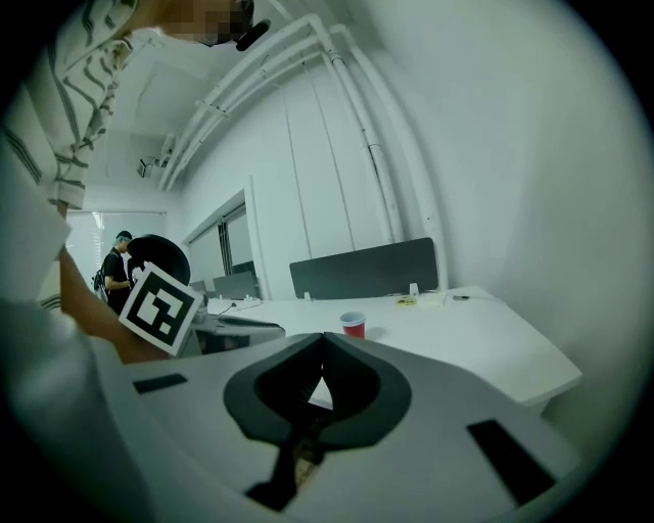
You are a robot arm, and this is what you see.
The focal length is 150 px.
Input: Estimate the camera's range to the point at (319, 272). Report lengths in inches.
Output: 34.6 in.
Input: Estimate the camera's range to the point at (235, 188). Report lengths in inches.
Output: 54.2 in.
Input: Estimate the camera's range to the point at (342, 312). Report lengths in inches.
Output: 26.1 in.
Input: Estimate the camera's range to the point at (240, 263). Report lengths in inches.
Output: 68.1 in.
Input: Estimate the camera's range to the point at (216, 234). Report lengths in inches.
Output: 74.1 in.
